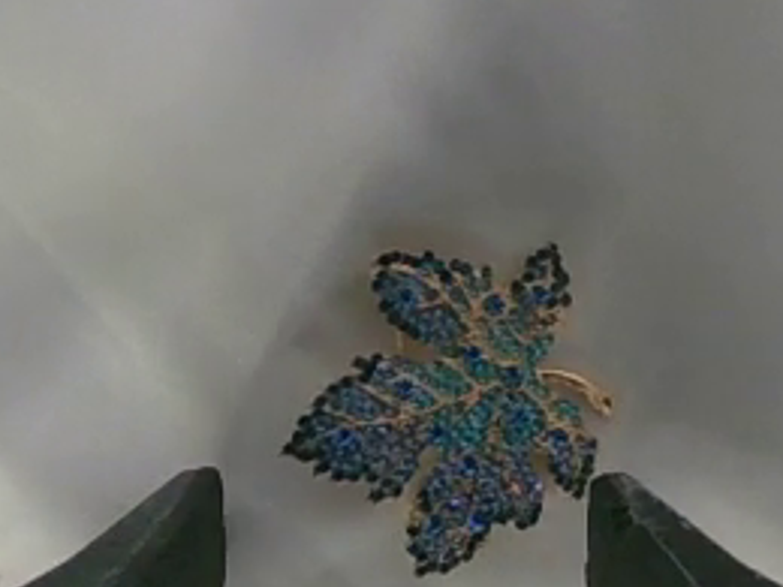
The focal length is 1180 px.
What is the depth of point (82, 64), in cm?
14.0
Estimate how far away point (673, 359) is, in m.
0.15
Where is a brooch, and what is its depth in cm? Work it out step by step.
Pixel: (474, 401)
Edges: (406, 524), (545, 247)
Apparent size = sqrt((545 - 406)^2 + (524 - 247)^2) = 310 px
Real size ≈ 3.8 cm
Distance from the camera = focal length * real size / apparent size = 1180 * 3.8 / 310 = 14.5 cm
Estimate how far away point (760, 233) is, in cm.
14.3
